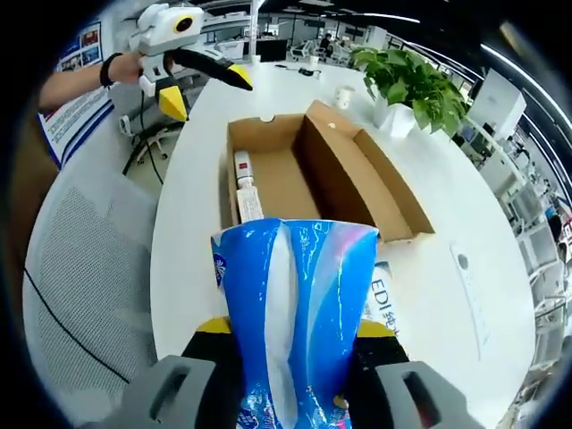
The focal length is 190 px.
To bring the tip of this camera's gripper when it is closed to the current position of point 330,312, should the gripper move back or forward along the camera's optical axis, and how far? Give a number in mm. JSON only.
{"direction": "back", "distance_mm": 59}

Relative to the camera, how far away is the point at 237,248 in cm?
8.5

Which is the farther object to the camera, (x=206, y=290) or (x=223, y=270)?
(x=206, y=290)

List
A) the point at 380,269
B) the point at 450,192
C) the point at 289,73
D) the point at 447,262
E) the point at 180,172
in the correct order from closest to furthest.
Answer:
the point at 380,269
the point at 447,262
the point at 180,172
the point at 450,192
the point at 289,73

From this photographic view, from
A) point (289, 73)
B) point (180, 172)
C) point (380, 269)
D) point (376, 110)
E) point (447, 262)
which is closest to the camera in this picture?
point (380, 269)

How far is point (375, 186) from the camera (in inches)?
13.28

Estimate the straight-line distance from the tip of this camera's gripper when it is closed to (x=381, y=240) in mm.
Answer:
115

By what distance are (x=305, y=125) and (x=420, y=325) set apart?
41.8 centimetres

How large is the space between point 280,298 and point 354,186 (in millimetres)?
198

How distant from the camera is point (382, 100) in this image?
42.0 cm

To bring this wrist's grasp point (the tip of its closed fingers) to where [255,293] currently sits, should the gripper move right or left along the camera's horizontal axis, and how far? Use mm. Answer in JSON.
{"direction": "left", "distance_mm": 28}

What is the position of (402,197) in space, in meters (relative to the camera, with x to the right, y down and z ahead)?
(0.203, -0.061, 0.314)

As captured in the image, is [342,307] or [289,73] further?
[289,73]

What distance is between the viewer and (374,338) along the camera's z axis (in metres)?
0.073

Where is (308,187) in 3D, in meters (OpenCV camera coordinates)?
(0.024, -0.078, 0.337)

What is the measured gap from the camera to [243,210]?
22.5cm

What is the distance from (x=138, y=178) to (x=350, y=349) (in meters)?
2.051

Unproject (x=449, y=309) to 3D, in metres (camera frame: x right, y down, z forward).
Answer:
(0.284, 0.147, 0.239)

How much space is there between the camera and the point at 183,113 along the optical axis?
5.22 inches

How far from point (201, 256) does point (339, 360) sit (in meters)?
0.249

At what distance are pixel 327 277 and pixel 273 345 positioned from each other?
0.035 m

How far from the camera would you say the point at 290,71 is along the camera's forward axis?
2.744 feet

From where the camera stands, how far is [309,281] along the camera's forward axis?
73 millimetres

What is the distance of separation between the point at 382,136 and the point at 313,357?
0.604m

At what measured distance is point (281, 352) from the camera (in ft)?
0.207

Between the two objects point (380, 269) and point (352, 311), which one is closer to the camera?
point (352, 311)

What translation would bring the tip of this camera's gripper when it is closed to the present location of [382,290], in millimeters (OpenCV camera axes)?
(86, 13, 62)
